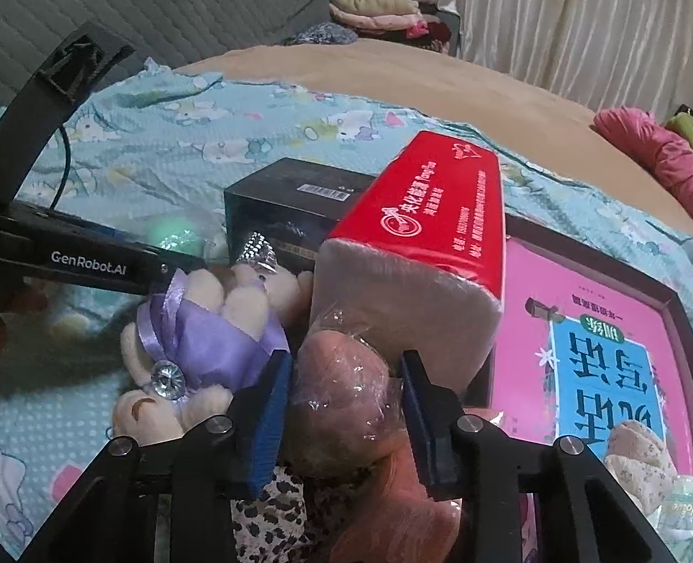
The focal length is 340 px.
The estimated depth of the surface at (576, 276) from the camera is twenty-five centimetres.
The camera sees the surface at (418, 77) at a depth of seventy-five centimetres.
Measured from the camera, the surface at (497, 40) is one hundred ninety-one centimetres away.
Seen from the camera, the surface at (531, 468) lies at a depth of six centimetres.
